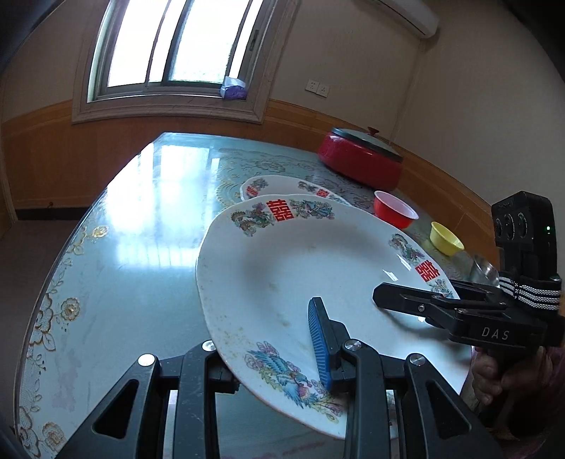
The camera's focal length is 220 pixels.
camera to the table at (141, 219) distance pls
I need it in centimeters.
About 25.7 centimeters
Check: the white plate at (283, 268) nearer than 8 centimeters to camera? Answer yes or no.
No
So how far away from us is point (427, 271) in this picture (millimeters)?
About 172 millimeters
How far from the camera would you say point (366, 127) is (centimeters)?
About 144.9 centimeters
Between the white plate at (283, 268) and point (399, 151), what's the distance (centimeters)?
About 187.8 centimeters
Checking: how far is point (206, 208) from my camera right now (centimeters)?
About 31.8 centimeters
